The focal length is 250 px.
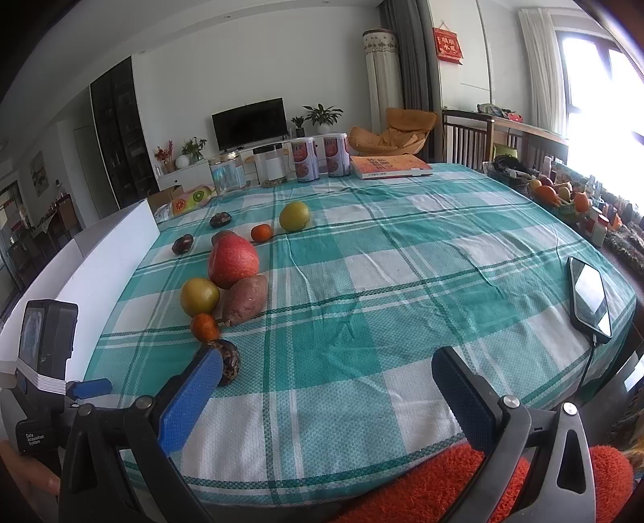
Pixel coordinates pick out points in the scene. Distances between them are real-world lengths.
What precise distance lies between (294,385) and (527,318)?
0.25 metres

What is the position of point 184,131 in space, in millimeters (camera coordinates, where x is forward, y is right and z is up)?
(2294, -1735, 1792)

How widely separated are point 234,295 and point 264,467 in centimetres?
16.4

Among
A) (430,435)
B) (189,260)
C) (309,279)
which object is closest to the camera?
(430,435)

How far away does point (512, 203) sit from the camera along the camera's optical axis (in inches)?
17.06

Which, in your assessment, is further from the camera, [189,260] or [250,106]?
[250,106]

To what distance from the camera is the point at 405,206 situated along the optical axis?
436 millimetres

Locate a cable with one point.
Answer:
(593, 347)

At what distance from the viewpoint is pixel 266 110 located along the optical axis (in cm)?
234.7

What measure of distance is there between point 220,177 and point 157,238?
0.785ft

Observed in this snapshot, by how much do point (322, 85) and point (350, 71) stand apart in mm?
397

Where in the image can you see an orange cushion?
[429,485]

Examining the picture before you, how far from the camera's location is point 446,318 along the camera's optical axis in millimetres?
225

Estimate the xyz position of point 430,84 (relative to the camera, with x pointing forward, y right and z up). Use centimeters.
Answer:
(176.4, 105.4, 194.2)

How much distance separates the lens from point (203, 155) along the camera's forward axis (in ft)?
8.33

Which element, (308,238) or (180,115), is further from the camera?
(180,115)

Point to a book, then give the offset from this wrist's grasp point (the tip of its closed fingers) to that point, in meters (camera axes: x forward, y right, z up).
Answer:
(391, 166), offset (0.474, 0.173, 0.334)

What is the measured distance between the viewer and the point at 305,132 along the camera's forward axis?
2.58 meters

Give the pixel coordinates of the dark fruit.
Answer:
[228,362]

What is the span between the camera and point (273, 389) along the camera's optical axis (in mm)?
188

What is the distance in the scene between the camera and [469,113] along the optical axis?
1.50 meters
